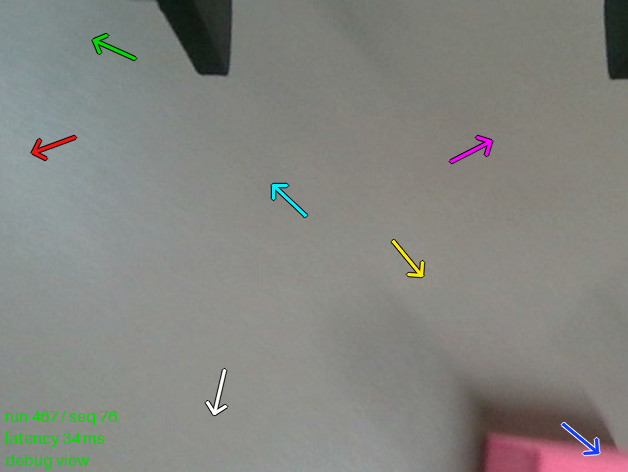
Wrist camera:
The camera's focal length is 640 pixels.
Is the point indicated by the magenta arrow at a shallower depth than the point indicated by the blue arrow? no
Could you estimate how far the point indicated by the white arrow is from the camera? about 10.2 inches
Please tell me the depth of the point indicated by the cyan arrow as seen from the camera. about 11.0 inches
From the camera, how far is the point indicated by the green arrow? about 11.5 inches
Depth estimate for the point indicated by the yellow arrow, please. about 10.8 inches
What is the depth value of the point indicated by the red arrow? about 11.0 inches
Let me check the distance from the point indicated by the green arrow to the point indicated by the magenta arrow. about 7.1 inches
